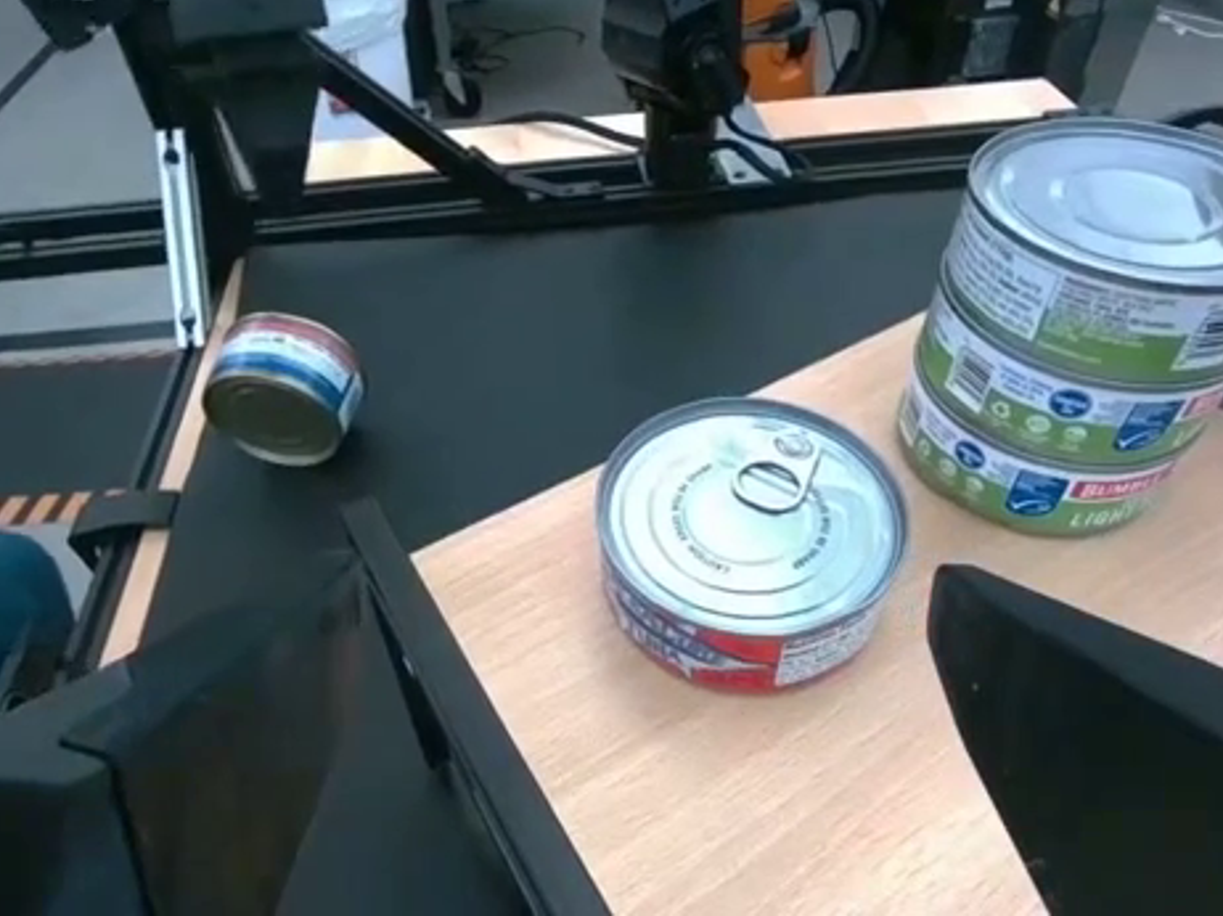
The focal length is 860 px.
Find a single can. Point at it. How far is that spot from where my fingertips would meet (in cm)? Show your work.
Where the fingertips would meet: pixel (657, 591), depth ≈ 10.9 cm
Single can: pixel (753, 538), depth ≈ 23.5 cm
Ahead = object depth − fingertip depth = 23.5 − 10.9 = 12.6 cm
Right of the fingertips ≈ 3.9 cm
Down from the fingertips ≈ 0.7 cm
Total distance = √(ahead² + right² + down²) = √(12.6² + 3.9² + 0.7²) = 13.2 cm
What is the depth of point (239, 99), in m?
0.375
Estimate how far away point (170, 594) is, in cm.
44.8
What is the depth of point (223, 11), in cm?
33.2
